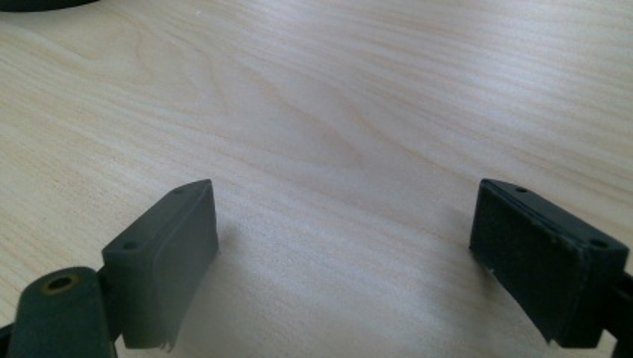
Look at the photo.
Does the camera see the spot at pixel x=282, y=23 from a shorter distance than the spot at pixel x=160, y=112? Answer: No.
I'd like the distance from the camera to the spot at pixel x=323, y=88. In centimeters, please. Answer in a sentence. Answer: From where the picture was taken, the spot at pixel x=323, y=88 is about 17.5 centimetres away.
From where this photo was taken, how far away is the spot at pixel x=160, y=66, in centimeters? Answer in a sentence. Answer: The spot at pixel x=160, y=66 lies at roughly 19.1 centimetres from the camera.
the depth at the spot at pixel x=605, y=297, in centimeters? Answer in a sentence. Answer: Measured from the camera, the spot at pixel x=605, y=297 is 6.4 centimetres away.
